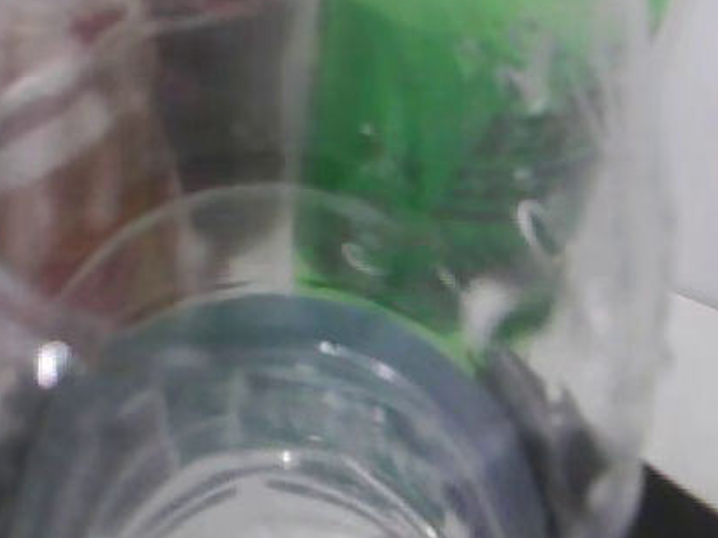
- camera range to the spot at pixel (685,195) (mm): 326
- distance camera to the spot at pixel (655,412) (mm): 287
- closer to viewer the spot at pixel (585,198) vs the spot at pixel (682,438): spot at pixel (682,438)
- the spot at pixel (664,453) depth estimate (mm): 273
